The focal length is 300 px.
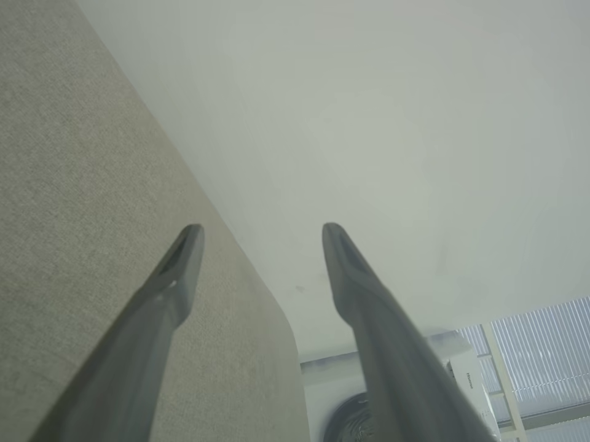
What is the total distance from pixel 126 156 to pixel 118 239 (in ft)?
0.310

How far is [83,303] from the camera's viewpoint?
18.6cm

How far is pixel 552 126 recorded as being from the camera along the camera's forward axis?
69.6 centimetres

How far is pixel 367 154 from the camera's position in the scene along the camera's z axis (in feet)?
2.251

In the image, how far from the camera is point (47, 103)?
0.200 m

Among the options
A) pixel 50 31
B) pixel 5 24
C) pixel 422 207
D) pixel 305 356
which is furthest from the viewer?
pixel 305 356

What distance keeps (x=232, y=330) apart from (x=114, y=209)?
0.734 ft

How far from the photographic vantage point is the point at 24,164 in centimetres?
17.0

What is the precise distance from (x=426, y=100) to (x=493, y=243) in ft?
1.850

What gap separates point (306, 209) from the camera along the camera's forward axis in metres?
0.763

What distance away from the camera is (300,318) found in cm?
108.1

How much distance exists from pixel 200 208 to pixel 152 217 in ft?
0.421

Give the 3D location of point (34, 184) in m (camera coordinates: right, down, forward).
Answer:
(-0.165, -0.023, 0.173)

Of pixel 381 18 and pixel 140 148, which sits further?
pixel 381 18

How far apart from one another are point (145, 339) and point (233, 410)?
0.325 m

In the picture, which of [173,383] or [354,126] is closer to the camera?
[173,383]

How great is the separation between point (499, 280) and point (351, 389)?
672 mm

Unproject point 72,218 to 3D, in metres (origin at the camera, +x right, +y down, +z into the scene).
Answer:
(-0.154, -0.001, 0.195)

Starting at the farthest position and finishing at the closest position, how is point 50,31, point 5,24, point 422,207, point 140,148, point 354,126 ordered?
point 422,207, point 354,126, point 140,148, point 50,31, point 5,24

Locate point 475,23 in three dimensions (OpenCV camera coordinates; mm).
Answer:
(322, -354, 532)

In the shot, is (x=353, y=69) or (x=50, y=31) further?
(x=353, y=69)

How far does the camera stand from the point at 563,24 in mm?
548

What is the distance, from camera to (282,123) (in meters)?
0.607
